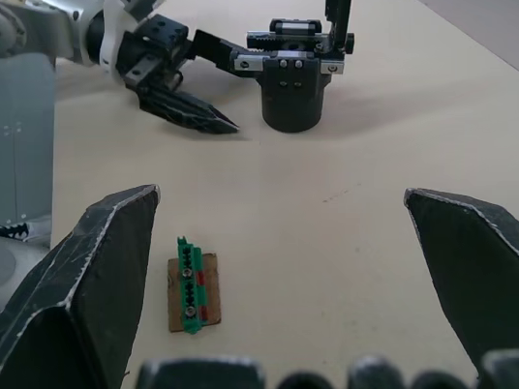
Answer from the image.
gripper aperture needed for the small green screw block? 1.2 centimetres
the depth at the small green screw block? 20.3 centimetres
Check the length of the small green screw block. 4.5 centimetres
